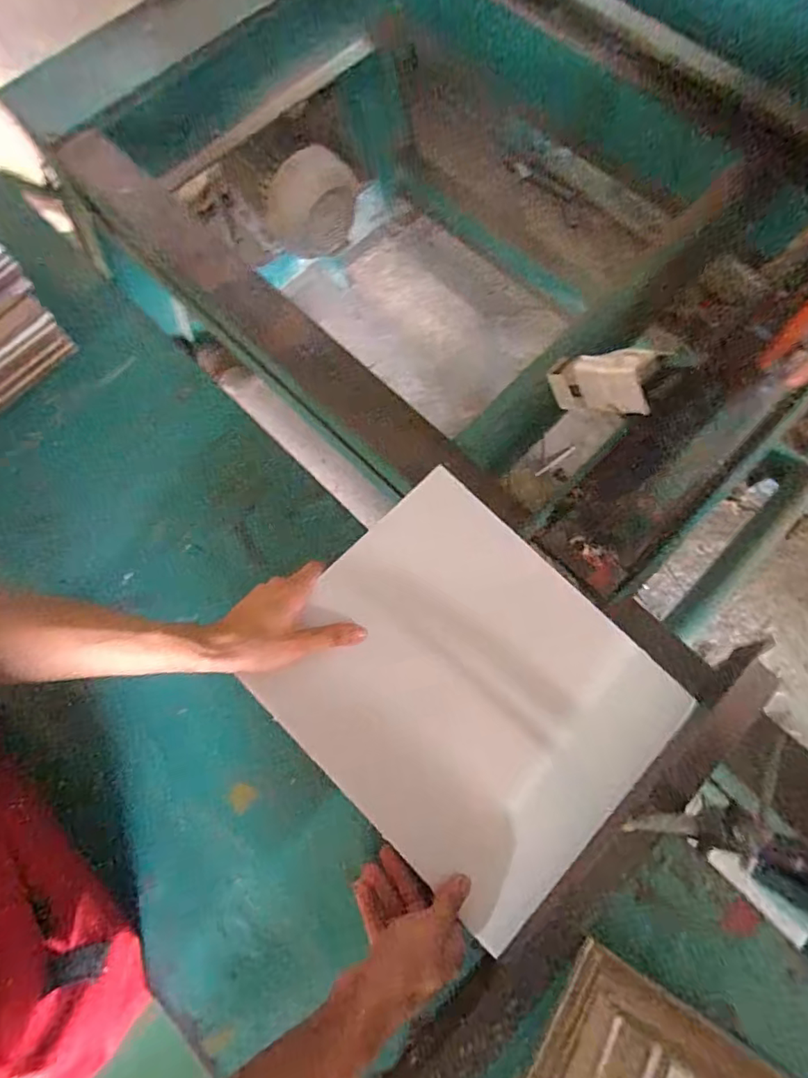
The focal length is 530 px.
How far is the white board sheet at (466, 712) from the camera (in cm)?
49.0
